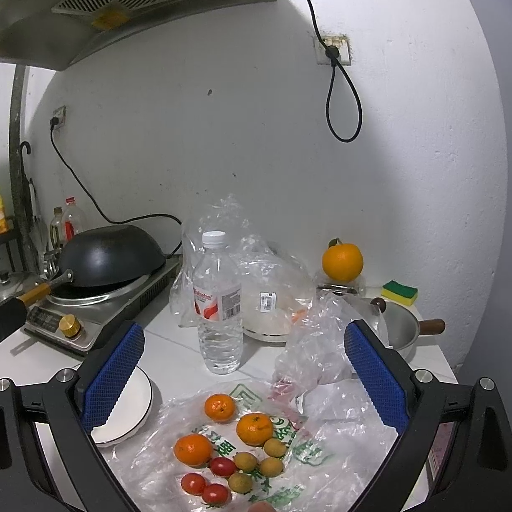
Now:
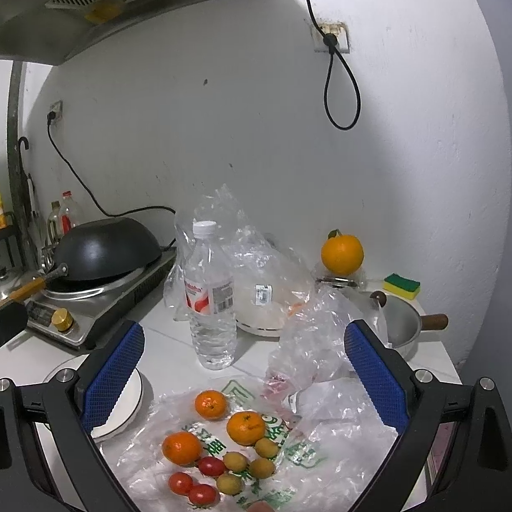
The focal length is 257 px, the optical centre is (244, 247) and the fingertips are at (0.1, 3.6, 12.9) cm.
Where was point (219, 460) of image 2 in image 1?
[229, 460]
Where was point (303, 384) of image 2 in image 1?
[308, 386]
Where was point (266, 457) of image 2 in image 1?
[274, 456]
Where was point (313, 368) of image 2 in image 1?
[318, 371]
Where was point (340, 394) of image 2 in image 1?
[344, 395]
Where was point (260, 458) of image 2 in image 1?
[269, 458]
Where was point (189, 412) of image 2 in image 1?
[200, 414]
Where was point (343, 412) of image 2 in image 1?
[347, 412]
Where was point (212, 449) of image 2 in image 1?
[222, 450]
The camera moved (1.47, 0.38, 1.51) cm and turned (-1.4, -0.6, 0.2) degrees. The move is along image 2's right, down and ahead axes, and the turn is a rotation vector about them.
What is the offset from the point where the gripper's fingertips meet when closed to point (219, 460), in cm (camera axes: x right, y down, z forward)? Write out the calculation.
In image 1: (229, 460)
Lens distortion: too large to triangulate
Depth ≈ 20.2 cm
Right of the camera ≈ -2.6 cm
Down from the camera ≈ 22.7 cm
Offset = (right, down, depth) - fingertips = (-2.6, 22.7, 20.2) - (0.1, 3.6, 12.9) = (-2.7, 19.1, 7.3) cm
Between the fingers? no
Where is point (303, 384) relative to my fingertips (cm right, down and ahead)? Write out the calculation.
In image 1: (308, 386)
Lens distortion: too large to triangulate
Depth ≈ 26.9 cm
Right of the camera ≈ 7.0 cm
Down from the camera ≈ 16.3 cm
Offset = (right, down, depth) - fingertips = (7.0, 16.3, 26.9) - (0.1, 3.6, 12.9) = (6.9, 12.7, 14.0) cm
Between the fingers? no
